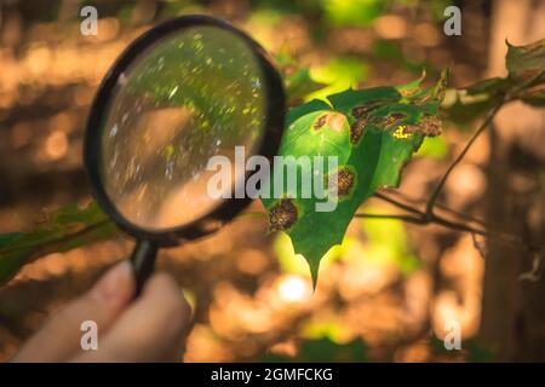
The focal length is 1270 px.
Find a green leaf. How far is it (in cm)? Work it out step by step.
Pixel: (359, 157)
Edges: (281, 227), (443, 73)
Size in the image = sqrt((443 - 281)**2 + (227 - 73)**2) = 224 px
Real size ~ 8.6 cm
Depth = focal length * real size / size in the image = 1270 * 8.6 / 224 = 48.8 cm
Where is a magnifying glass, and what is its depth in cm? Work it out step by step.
Pixel: (178, 130)
Edges: (137, 294), (227, 23)
Size in the image = sqrt((227 - 137)**2 + (294 - 23)**2) = 286 px
Real size ~ 11.8 cm
Depth = focal length * real size / size in the image = 1270 * 11.8 / 286 = 52.4 cm
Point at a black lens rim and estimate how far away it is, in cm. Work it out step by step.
Pixel: (103, 107)
Edges: (127, 232), (234, 27)
Size in the image = sqrt((234 - 127)**2 + (232 - 27)**2) = 231 px
Real size ~ 9.2 cm
Depth = focal length * real size / size in the image = 1270 * 9.2 / 231 = 50.6 cm
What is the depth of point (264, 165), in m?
0.493
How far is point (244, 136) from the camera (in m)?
0.513
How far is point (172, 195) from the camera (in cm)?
51.8
